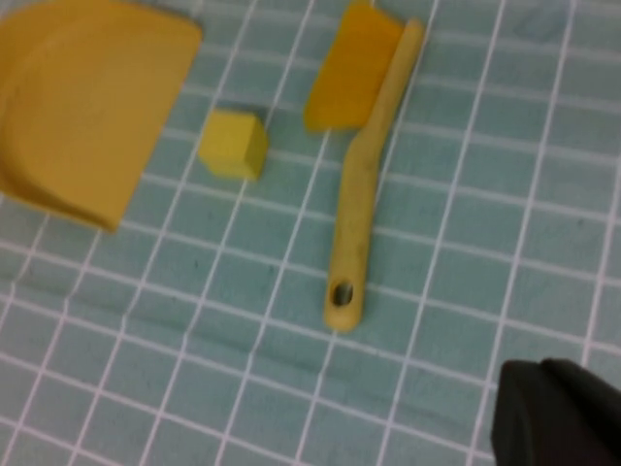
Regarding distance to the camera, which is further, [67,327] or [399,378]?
[67,327]

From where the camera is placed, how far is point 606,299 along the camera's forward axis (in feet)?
1.16

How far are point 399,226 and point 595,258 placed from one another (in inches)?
4.72

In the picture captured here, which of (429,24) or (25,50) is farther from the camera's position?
(25,50)

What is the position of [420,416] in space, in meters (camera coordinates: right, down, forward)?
(0.067, 0.102, 0.353)

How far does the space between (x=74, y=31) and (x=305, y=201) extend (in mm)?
264

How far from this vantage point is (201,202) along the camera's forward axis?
1.414 ft

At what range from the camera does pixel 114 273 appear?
42.8cm

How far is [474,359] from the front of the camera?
357 mm

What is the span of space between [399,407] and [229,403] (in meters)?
0.11

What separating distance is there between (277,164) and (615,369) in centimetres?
25.2

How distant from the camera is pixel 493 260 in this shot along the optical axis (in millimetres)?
374

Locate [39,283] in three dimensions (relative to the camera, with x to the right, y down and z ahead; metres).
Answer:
(-0.199, 0.028, 0.438)

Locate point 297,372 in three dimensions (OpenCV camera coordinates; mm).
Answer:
(-7, 81, 377)

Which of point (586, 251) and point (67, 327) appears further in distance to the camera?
point (67, 327)

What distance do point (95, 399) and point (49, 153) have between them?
0.20 meters

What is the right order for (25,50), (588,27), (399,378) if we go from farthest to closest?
1. (25,50)
2. (588,27)
3. (399,378)

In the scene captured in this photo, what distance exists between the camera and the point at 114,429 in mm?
394

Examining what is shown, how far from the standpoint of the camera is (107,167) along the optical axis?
455 mm

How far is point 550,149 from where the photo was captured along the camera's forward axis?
39.0 centimetres

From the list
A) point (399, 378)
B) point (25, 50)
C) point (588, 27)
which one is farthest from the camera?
point (25, 50)

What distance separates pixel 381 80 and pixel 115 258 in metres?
0.23

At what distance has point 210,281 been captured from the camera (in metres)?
0.41
